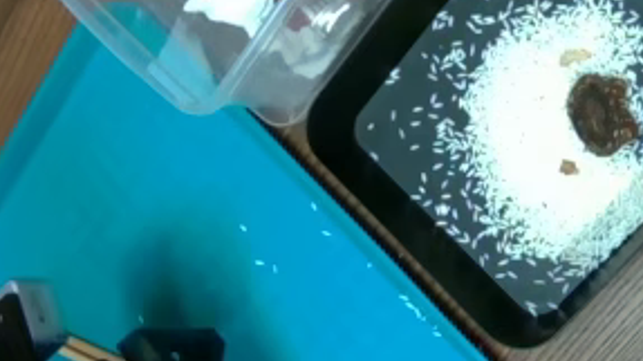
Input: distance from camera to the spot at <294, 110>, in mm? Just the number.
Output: 462
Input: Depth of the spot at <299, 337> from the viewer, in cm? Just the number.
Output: 47.6
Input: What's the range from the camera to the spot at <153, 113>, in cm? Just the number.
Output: 53.1
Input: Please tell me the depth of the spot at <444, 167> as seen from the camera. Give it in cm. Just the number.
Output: 42.5
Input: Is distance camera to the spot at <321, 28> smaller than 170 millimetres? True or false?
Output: False.
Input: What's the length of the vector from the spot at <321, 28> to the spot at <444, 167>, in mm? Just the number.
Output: 107
